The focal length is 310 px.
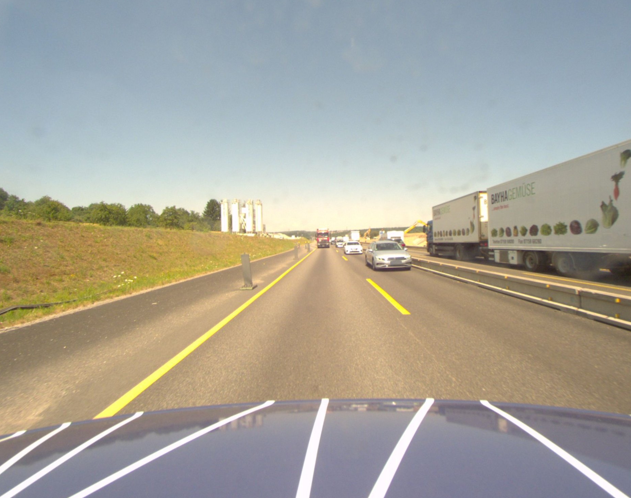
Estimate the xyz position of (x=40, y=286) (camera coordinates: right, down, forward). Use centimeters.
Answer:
(-988, 134, 1152)

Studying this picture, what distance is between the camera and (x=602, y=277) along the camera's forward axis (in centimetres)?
938

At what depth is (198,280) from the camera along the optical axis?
14906 millimetres

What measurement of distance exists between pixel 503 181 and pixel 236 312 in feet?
43.2

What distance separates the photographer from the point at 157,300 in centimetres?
990

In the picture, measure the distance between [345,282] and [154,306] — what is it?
6630 mm

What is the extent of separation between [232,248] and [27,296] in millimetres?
27183

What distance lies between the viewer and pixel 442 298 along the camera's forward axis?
8454 mm

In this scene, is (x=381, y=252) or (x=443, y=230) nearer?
(x=381, y=252)

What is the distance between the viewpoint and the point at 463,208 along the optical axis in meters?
18.6

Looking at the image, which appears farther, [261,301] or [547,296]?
[261,301]

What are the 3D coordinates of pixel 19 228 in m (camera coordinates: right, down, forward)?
(-13.06, -0.90, 14.15)

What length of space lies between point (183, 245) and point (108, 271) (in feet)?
38.4

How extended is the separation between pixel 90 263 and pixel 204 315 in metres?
11.0

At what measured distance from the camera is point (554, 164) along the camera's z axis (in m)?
10.8

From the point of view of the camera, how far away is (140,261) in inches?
727

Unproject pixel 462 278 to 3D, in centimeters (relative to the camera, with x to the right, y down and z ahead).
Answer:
(503, 101, 1039)

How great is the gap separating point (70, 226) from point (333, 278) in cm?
1456

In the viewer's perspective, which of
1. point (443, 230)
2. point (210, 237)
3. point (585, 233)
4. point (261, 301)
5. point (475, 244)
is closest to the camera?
point (261, 301)

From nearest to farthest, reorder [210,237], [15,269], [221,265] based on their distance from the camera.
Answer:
1. [15,269]
2. [221,265]
3. [210,237]

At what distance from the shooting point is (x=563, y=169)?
10401mm

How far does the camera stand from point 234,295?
34.2 ft

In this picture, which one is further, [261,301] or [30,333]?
[261,301]
